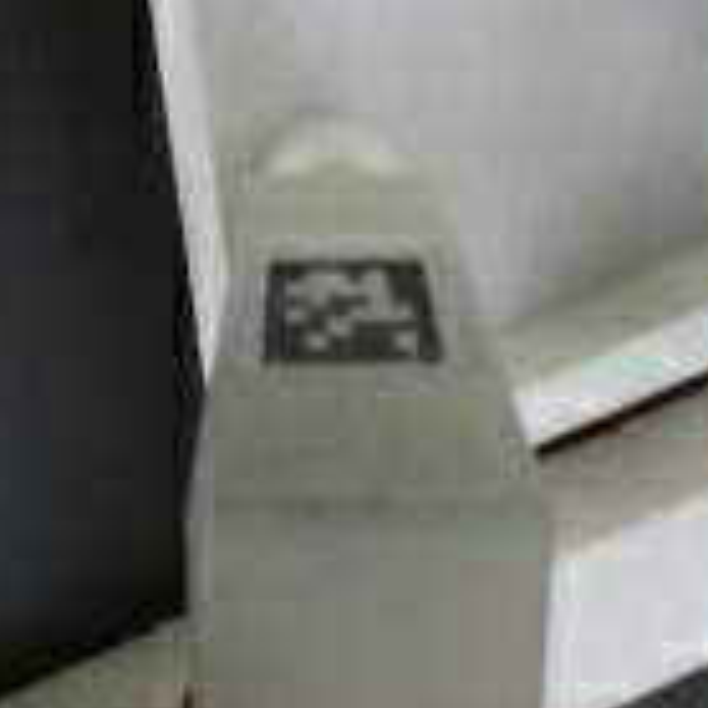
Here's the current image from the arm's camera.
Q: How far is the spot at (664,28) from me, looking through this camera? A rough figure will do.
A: approx. 175 mm
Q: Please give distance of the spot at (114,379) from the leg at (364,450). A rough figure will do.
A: approx. 109 mm
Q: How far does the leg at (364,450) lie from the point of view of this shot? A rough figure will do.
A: approx. 68 mm
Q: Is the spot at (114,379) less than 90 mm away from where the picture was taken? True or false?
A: false
